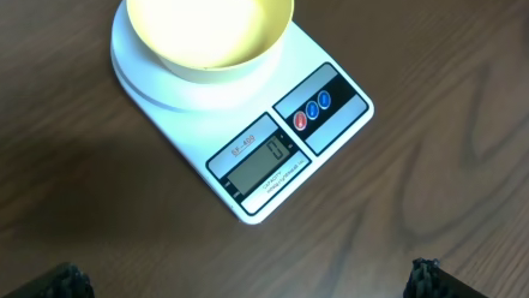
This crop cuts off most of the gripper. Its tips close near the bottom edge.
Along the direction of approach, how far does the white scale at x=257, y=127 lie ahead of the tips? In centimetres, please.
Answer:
22.2 centimetres
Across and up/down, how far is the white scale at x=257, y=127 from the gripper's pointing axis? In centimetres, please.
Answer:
right by 0.5 centimetres, down by 5.2 centimetres
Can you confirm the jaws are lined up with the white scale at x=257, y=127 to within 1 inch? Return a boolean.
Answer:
false
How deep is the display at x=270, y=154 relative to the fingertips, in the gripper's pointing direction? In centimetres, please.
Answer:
21.0 centimetres
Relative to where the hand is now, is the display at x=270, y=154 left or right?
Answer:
right
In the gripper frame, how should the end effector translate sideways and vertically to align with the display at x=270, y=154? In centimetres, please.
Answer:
right by 1.5 centimetres, down by 7.0 centimetres
